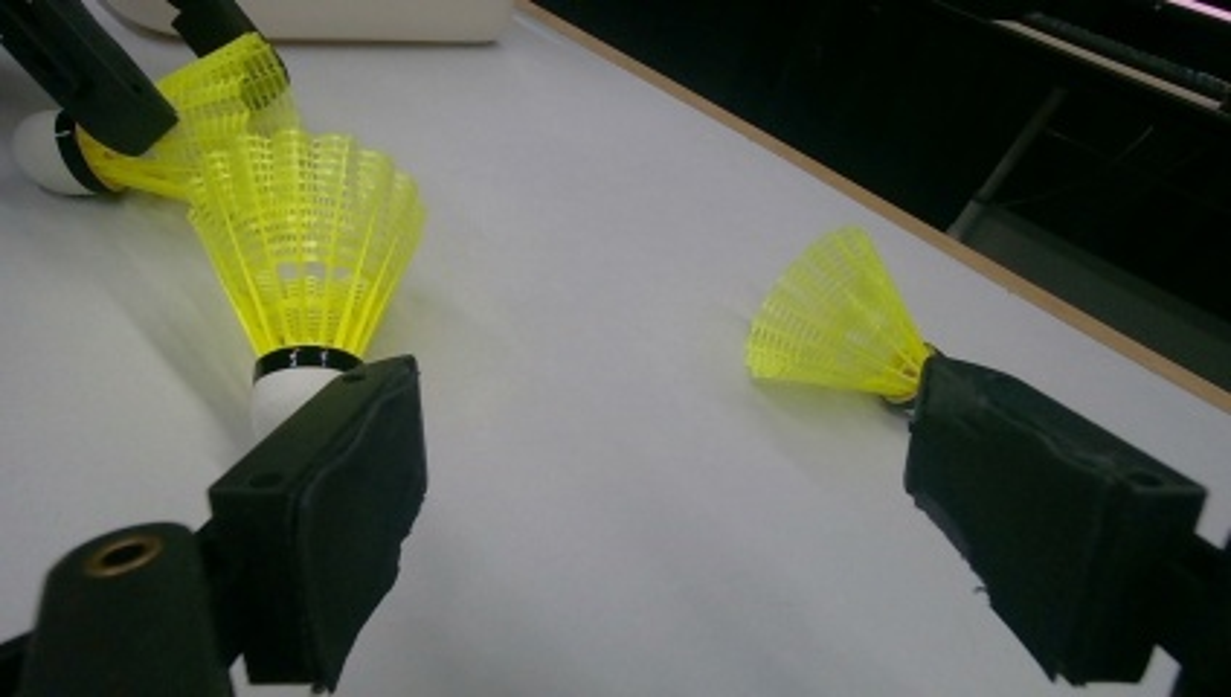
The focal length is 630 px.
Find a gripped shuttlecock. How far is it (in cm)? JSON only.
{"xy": [306, 213], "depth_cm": 16.8}
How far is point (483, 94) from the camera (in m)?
0.38
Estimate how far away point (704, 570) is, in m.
0.17
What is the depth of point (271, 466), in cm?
6.5
